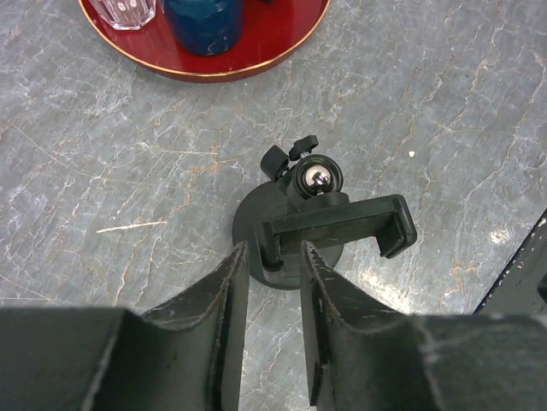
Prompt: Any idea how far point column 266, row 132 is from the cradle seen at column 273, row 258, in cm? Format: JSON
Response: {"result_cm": 24.6}

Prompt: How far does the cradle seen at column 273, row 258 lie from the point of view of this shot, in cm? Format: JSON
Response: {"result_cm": 14.7}

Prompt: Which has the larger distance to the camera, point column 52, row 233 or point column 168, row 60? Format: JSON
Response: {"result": "point column 168, row 60"}

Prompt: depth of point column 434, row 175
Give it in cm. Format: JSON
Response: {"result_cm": 36.7}

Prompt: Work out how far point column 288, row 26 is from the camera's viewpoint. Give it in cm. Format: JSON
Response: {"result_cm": 40.0}

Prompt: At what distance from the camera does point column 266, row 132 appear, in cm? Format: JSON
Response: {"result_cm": 36.9}

